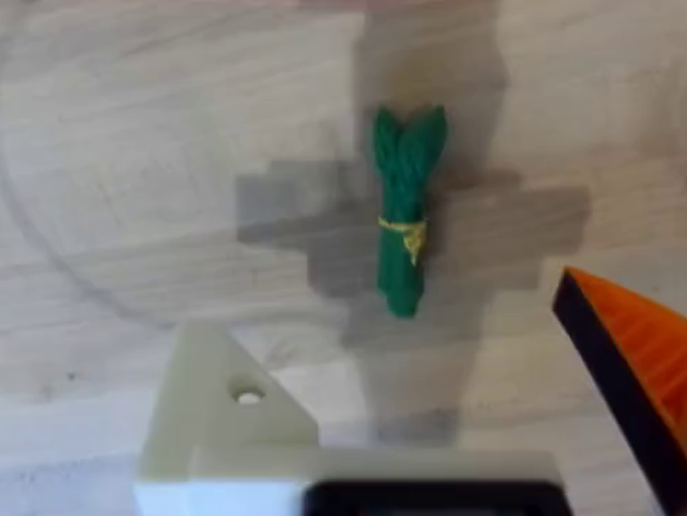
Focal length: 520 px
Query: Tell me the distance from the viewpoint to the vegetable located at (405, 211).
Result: 255 millimeters
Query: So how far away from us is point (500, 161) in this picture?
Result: 269 millimeters
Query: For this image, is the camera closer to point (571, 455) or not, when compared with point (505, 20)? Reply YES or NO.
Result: NO
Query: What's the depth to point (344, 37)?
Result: 243 millimeters
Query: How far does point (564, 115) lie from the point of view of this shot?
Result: 262 millimeters
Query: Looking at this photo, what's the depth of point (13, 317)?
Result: 292 millimeters
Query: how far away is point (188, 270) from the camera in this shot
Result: 285 millimeters
